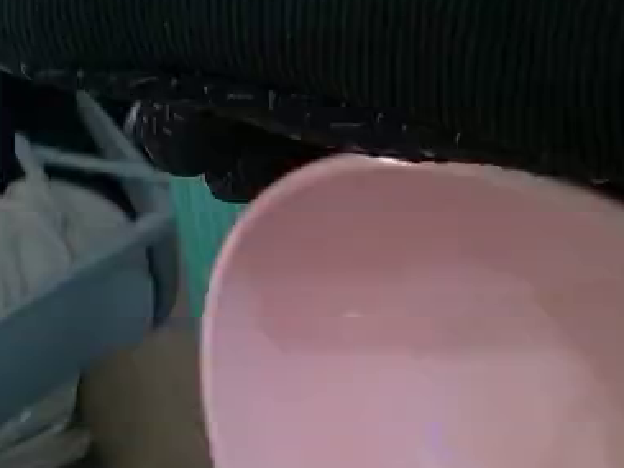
- distance from the bowl @ (x=460, y=431) to the surface at (x=317, y=322) (meters): 0.054
- the bowl @ (x=460, y=431) depth (from camera) (meters): 0.172
- depth at the surface at (x=114, y=135) (meters): 1.105
- true distance the surface at (x=263, y=348) to the surface at (x=613, y=370) (meters): 0.071
- camera range to the surface at (x=284, y=447) (meters): 0.164
- depth at the surface at (x=399, y=344) (meters): 0.157
